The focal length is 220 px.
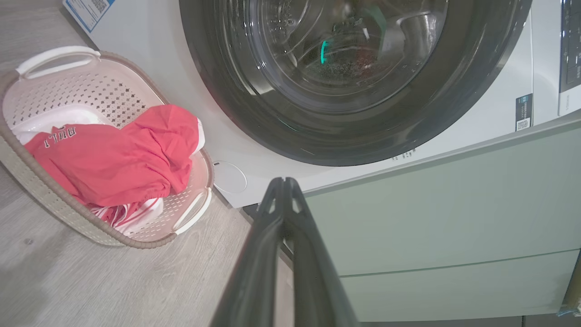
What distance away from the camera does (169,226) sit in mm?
397

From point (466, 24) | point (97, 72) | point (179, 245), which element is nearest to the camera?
point (466, 24)

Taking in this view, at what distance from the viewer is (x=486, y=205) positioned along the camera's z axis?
52.1cm

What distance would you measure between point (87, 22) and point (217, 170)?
41.9 cm

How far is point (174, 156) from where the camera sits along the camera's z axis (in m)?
0.447

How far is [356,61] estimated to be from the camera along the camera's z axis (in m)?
0.409

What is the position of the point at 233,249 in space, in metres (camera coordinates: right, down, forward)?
(-0.177, 0.241, 0.702)

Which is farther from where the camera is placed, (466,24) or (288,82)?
(288,82)

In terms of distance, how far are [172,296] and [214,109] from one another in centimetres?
43.2

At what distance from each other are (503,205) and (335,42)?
541mm

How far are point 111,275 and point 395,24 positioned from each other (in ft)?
2.192

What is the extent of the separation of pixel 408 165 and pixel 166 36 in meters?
0.572

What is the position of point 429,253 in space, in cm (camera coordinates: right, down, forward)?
(42.8, 24.8, 67.5)

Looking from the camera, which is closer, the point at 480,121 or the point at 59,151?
the point at 59,151

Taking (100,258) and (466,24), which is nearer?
(466,24)

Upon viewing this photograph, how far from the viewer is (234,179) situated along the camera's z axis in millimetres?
620

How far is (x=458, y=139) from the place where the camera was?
42.2 cm

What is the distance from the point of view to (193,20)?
0.362 meters

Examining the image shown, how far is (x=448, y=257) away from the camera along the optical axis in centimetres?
67.0

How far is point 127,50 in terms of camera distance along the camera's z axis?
0.454m

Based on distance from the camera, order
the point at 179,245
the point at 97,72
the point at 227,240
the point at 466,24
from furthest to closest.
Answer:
the point at 227,240
the point at 179,245
the point at 97,72
the point at 466,24

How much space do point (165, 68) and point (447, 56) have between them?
1.713ft

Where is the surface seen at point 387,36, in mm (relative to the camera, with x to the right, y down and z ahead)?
(163, -228, 365)
